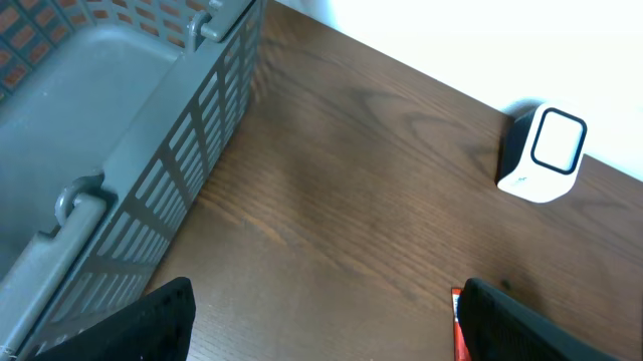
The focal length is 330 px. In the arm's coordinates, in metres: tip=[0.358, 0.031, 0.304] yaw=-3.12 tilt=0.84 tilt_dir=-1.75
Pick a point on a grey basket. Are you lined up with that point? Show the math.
Grey basket: at (121, 160)
Spot straight below the gripper: (261, 299)
Offset right in the image ~ -0.087 m
Offset up in the image ~ 0.061 m
Image right, in the arm's axes = (cos(yaw), sin(yaw)) = (cos(-3.12), sin(-3.12)) = (-1.000, -0.022)
Image up, in the arm's axes = (-sin(yaw), cos(yaw)) = (0.022, -1.000)
Move = offset right * image right + offset up * image up = -0.087 * (-1.000, -0.022) + 0.061 * (0.022, -1.000) = (0.088, -0.059) m
Target = tip + move = (0.358, 0.031) + (0.088, -0.059) = (0.446, -0.028) m
Distance to move = sqrt(0.088**2 + (-0.059)**2) = 0.106 m
Lined up (within 0.02 m)? 0.106 >= 0.02, so no
